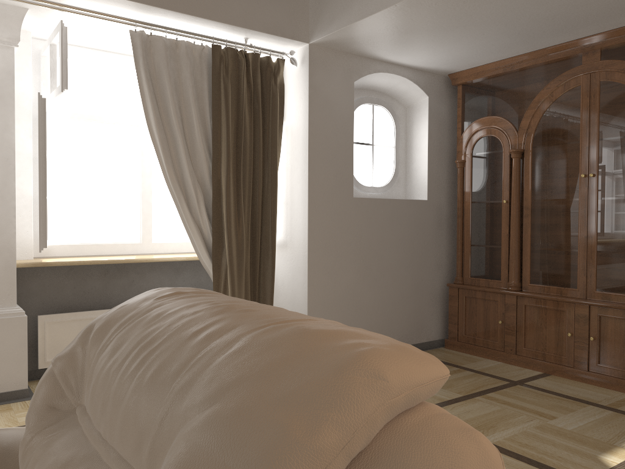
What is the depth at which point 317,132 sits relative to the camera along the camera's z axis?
3824 millimetres

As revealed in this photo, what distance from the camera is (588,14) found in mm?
3215

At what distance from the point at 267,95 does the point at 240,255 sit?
112 centimetres

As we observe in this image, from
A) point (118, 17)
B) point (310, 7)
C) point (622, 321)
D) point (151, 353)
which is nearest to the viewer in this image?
point (151, 353)

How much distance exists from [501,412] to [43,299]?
299 cm

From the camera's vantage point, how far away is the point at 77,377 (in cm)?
119

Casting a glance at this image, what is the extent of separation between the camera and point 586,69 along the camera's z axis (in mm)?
3637

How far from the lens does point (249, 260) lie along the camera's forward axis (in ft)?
12.2

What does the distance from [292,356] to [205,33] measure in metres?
3.24

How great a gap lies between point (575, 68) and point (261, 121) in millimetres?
2172

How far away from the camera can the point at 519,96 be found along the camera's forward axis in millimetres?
4052

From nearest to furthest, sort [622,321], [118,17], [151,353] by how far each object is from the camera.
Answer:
[151,353] < [118,17] < [622,321]

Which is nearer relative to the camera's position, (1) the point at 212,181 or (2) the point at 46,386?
(2) the point at 46,386

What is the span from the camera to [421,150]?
455 cm

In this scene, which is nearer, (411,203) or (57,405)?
(57,405)

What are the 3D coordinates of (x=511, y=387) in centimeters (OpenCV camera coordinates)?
(129, 99, 350)

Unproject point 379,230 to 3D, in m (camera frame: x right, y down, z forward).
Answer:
(0.52, -0.03, 4.20)

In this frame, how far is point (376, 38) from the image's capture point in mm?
3656

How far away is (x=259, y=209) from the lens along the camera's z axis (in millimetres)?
3692

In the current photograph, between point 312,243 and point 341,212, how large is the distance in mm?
338

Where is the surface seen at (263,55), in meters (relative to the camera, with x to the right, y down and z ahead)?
(-0.37, -1.34, 4.05)

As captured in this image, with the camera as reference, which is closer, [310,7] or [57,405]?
[57,405]

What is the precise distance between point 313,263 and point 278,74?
133cm
